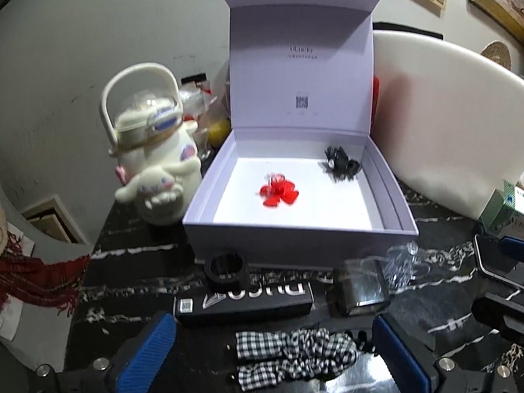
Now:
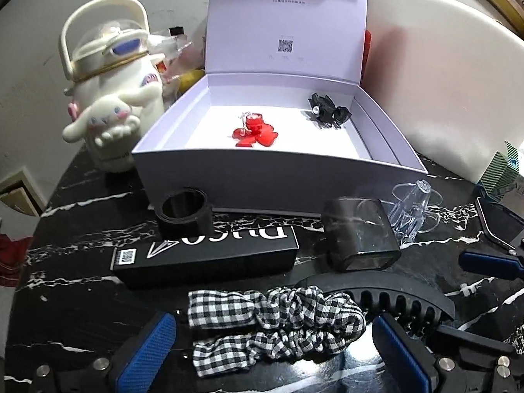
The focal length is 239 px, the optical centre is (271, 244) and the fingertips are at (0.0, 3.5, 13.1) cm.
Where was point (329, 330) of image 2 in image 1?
[332, 359]
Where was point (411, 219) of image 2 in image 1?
[403, 271]
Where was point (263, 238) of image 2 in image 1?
[288, 295]
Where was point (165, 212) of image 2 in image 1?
[213, 271]
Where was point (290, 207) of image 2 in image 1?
[308, 263]
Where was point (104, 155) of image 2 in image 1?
[152, 213]
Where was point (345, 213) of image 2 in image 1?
[348, 273]
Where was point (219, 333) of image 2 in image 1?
[257, 361]
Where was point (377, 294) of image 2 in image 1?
[371, 333]
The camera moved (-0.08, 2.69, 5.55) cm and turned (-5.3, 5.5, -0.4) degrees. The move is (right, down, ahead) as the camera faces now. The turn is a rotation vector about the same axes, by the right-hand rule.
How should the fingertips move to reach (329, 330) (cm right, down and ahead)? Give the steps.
In image 1: (332, 359)
Lens distortion: too large to triangulate
Depth by eye ≈ 11.2 cm
Right of the camera ≈ 2.9 cm
Down from the camera ≈ 4.3 cm
From the fingertips = (right, down, depth) − fingertips = (2.9, 4.3, 11.2) − (0.0, 3.5, 13.1) = (2.9, 0.8, -1.9) cm
Between the fingers? maybe
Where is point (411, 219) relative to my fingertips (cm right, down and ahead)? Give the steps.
In image 1: (403, 271)
Lens distortion: large, but it mostly cancels out here
With the camera's turn undone = (403, 271) rotated by (5.3, -5.5, 0.4) degrees = (374, 249)
Disparity in x = 374 − 411 = -37 px
Pixels from centre = 374 − 271 = 103 px
Depth = (focal length × move right − pixels from centre × move ahead) ÷ disparity = (239 × (-0.08) − 103 × 5.55) ÷ (-37) = (-19.12 − 571.65) ÷ (-37) = -590.77 ÷ (-37) = 16.0 cm
Right of the camera ≈ 10.7 cm
Down from the camera ≈ -1.9 cm
From the fingertips = (right, down, depth) − fingertips = (10.7, -1.9, 16.0) − (0.0, 3.5, 13.1) = (10.7, -5.4, 2.9) cm
Between the fingers? no
